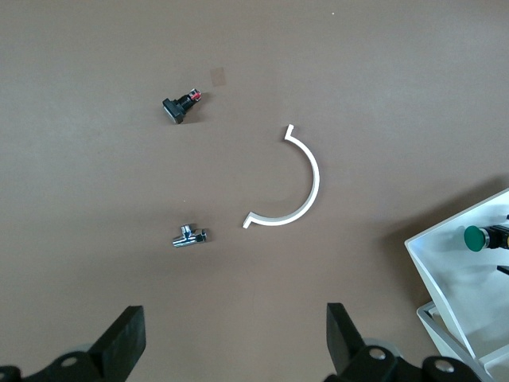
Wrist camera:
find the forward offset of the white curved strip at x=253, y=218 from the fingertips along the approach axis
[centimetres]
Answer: roughly 37.8 centimetres
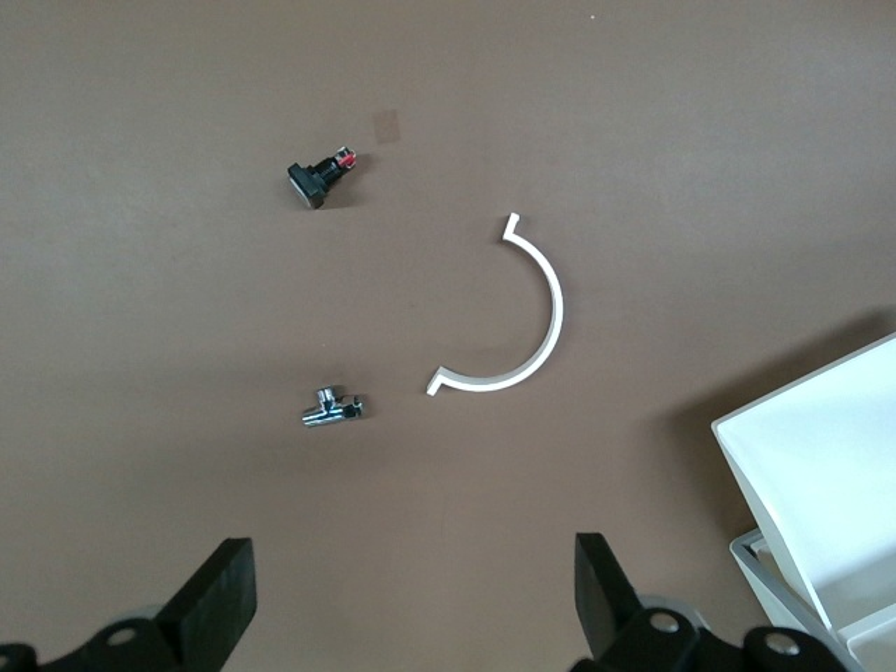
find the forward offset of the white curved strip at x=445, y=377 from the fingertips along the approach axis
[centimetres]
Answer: roughly 38.0 centimetres
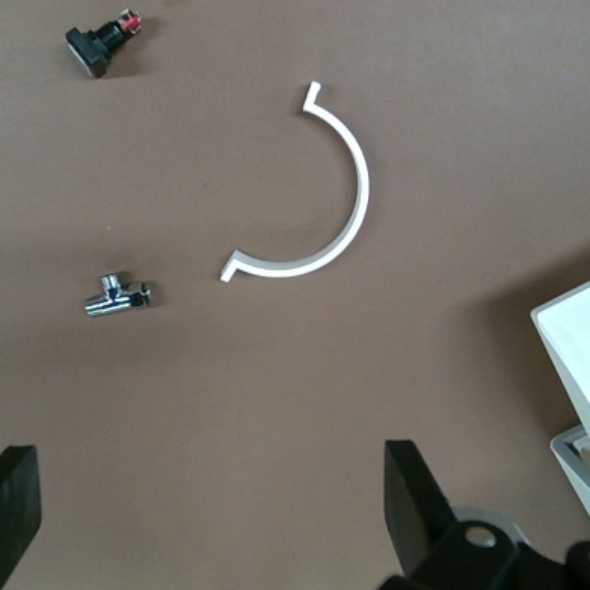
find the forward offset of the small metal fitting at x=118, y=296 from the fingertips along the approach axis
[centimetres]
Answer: roughly 37.9 centimetres
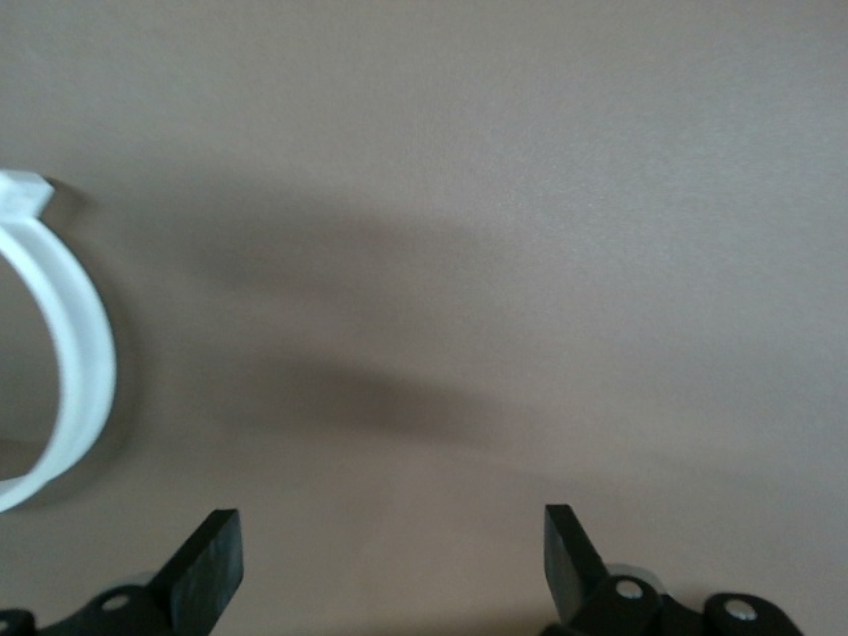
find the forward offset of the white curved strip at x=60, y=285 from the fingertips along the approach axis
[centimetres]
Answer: roughly 5.9 centimetres
